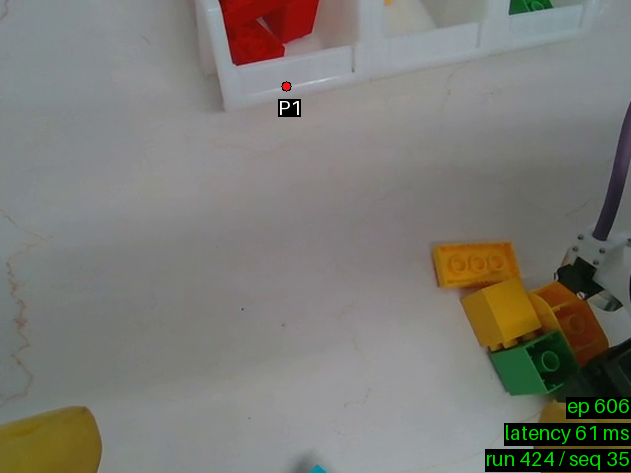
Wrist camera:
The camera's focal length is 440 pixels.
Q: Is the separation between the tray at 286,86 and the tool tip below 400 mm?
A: yes
